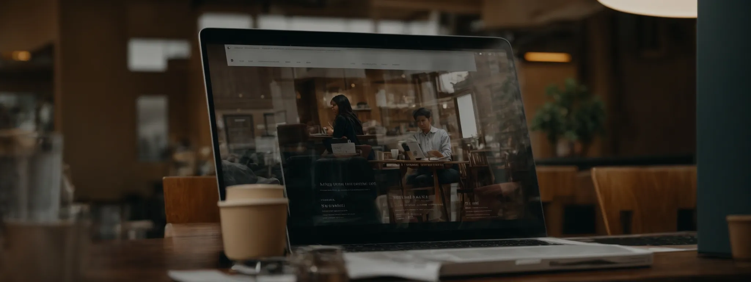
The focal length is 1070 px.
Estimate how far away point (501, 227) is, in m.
1.23
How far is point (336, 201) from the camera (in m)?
1.17
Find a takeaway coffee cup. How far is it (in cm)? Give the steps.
Position in the image: (254, 228)
Endpoints: (222, 235), (286, 220)
Apparent size = sqrt((286 - 222)^2 + (235 - 220)^2) = 66 px
True size: about 6.3 cm
Distance from the camera = focal length * true size / apparent size = 1070 * 6.3 / 66 = 102.1 cm
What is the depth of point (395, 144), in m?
1.20
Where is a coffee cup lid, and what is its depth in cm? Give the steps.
Position in the image: (252, 202)
Endpoints: (216, 204), (288, 200)
Apparent size = sqrt((288 - 216)^2 + (204 - 200)^2) = 72 px
True size: about 6.8 cm
Distance from the camera = focal length * true size / apparent size = 1070 * 6.8 / 72 = 101.1 cm
